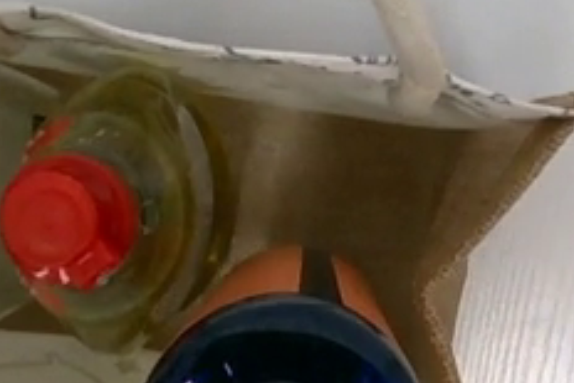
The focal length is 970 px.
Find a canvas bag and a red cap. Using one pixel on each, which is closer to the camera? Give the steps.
Canvas bag: at (414, 156), depth: about 40.7 cm
Red cap: at (68, 211), depth: about 20.7 cm
Comparison: 20.7 < 40.7
Answer: red cap
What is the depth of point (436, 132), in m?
0.405
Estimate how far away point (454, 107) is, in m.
0.276
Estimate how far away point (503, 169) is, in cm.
28.9
